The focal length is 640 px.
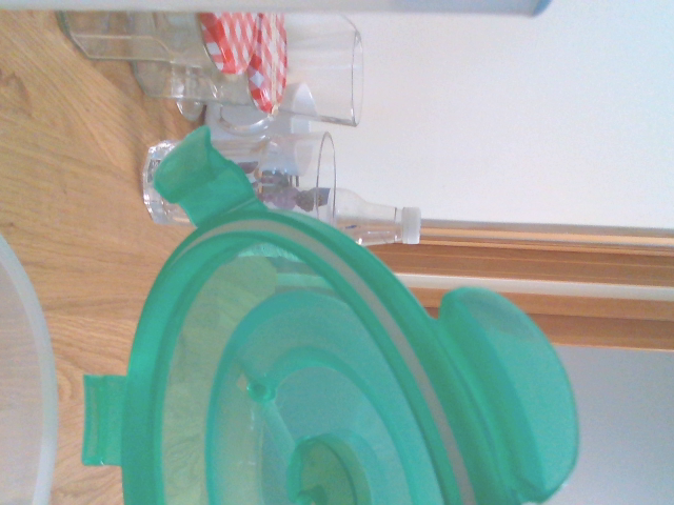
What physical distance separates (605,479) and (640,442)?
0.589ft

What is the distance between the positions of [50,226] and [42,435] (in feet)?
0.581

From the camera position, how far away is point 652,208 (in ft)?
3.515

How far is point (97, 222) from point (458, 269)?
1762mm

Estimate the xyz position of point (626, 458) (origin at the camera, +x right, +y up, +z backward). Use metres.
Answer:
(0.998, -0.706, -2.224)

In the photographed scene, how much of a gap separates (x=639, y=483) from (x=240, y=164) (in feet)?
7.345

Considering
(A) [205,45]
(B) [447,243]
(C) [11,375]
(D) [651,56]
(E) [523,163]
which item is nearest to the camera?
(C) [11,375]

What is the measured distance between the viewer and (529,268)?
2.100 m

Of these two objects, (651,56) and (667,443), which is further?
(667,443)

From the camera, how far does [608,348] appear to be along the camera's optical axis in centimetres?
227.2

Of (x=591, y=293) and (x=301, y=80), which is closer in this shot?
(x=301, y=80)

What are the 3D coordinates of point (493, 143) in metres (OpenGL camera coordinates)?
(0.206, 0.146, -0.846)

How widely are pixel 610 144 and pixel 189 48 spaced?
0.649 m

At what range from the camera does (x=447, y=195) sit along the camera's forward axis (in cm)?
104.1

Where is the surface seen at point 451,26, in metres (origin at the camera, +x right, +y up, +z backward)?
(0.109, 0.217, -0.613)

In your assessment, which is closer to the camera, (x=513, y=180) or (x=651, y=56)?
(x=651, y=56)

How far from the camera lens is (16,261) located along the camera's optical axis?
0.657 feet

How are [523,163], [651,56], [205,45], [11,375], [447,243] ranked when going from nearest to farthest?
[11,375] → [205,45] → [651,56] → [523,163] → [447,243]

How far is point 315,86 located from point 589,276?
1.825m

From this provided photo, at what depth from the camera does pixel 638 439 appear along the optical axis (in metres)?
2.233

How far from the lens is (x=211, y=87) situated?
45.4 cm

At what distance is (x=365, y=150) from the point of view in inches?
34.74

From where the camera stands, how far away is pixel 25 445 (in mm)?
217
